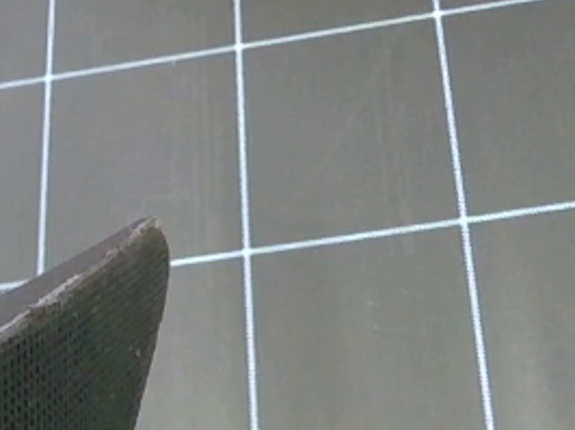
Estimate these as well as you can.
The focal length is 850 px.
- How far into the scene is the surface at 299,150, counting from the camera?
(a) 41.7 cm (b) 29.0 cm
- a
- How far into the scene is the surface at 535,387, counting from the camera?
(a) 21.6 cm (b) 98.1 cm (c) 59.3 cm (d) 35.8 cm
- d
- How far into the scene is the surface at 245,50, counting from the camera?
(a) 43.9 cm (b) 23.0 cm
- a
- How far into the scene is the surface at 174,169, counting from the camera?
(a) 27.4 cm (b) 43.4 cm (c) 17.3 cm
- b
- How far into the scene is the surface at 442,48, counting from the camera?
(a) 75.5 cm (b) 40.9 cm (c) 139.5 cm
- b
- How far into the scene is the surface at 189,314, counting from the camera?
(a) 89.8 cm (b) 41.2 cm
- b
